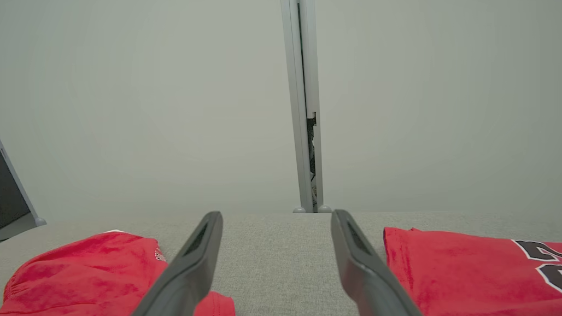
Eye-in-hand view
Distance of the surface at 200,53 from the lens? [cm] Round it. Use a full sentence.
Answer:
The camera sees the surface at 200,53 at a depth of 69 centimetres.
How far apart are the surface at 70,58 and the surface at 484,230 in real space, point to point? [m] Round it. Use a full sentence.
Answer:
In the real scene, the surface at 70,58 and the surface at 484,230 are separated by 1.00 metres, point to point.
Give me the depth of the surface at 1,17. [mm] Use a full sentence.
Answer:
The range from the camera to the surface at 1,17 is 727 millimetres.
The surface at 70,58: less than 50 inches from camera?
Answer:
yes
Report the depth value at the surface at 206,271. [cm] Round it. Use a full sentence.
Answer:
The depth of the surface at 206,271 is 8 centimetres.
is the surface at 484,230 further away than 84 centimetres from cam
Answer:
no
